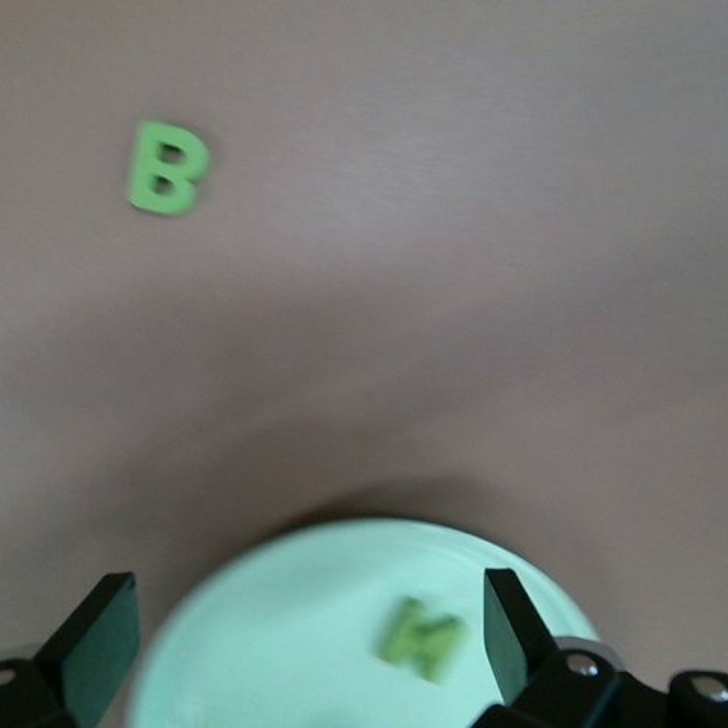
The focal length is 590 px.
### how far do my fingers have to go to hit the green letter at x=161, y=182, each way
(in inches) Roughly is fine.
left: 2 inches / up: 5 inches / forward: 3 inches

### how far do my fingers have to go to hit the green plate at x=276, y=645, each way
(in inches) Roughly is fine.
left: 1 inch / down: 3 inches / forward: 3 inches

